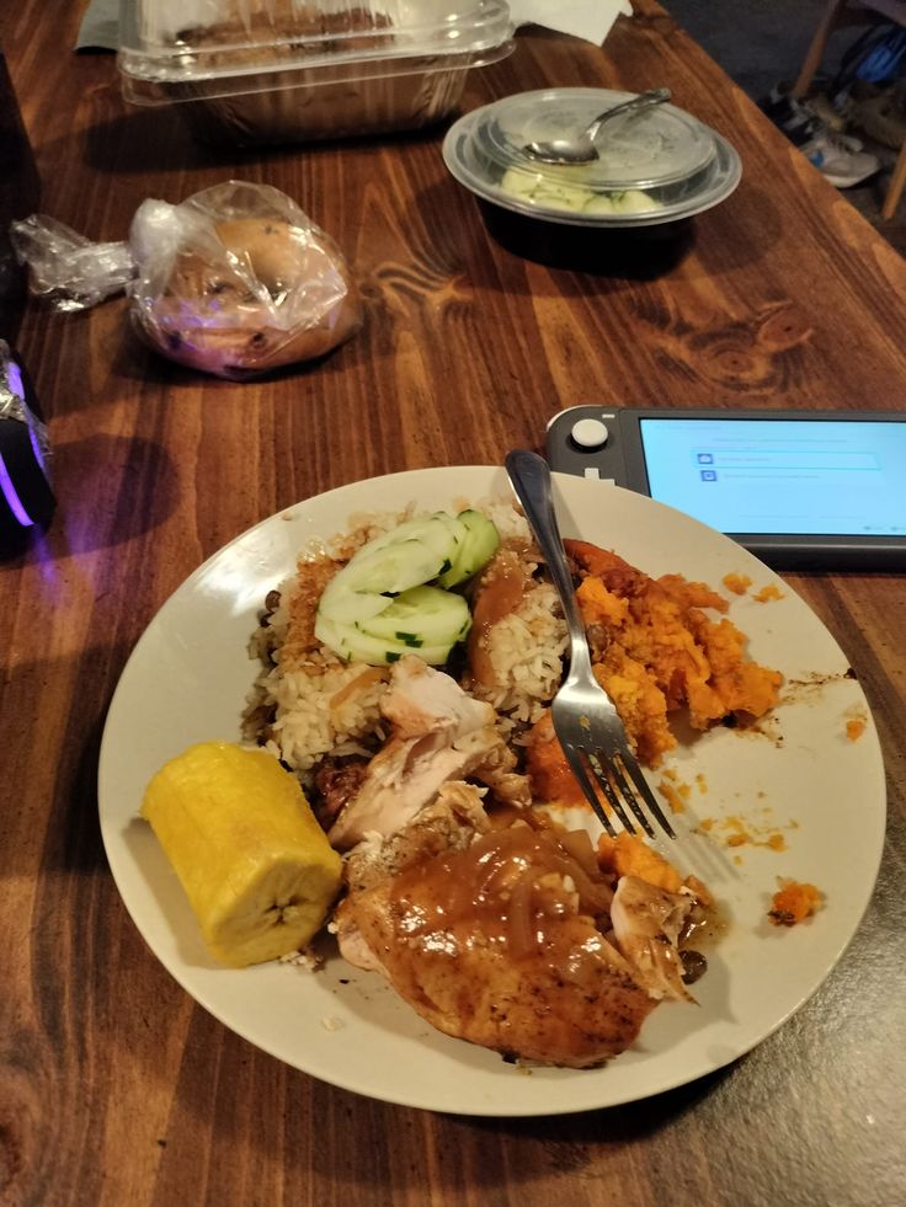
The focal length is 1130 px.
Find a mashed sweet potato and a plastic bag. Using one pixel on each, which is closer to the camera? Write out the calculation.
Mashed sweet potato: at (653, 663), depth: about 42.3 cm
Plastic bag: at (208, 277), depth: about 56.5 cm
Compare the depths: 42.3 < 56.5
Closer: mashed sweet potato
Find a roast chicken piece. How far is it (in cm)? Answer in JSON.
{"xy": [497, 938], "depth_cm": 33.4}
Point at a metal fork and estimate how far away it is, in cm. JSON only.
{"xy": [580, 689], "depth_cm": 41.8}
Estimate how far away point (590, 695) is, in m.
0.415
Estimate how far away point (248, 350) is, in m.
0.570
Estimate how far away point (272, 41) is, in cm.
66.3
